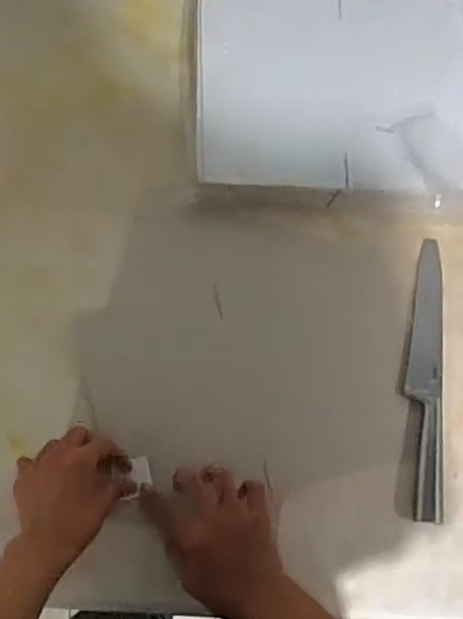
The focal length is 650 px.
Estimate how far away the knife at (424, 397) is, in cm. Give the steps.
Edge pixels: (422, 241), (422, 523)
True span parallel to the image plane ≈ 30.9 cm
Span in the image = 523 − 241 = 282 px
Distance from the camera = focal length × true span / span in the image = 650 × 30.9 / 282 = 71.2 cm
